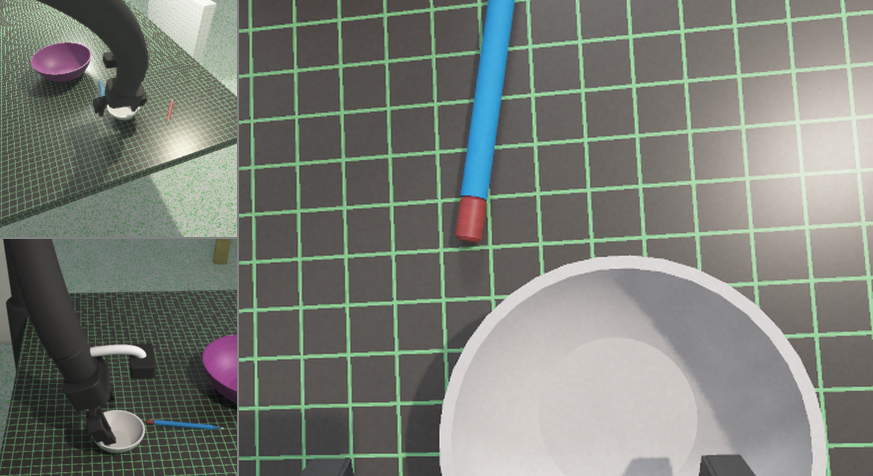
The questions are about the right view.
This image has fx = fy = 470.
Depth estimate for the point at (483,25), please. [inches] 6.1 in
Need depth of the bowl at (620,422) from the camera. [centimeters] 13.4 cm
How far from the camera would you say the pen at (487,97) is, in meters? 0.143 m
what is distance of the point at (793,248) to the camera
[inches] 5.6 in
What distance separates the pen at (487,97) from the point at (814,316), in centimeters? 11.5 cm
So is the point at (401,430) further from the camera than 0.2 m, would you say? no
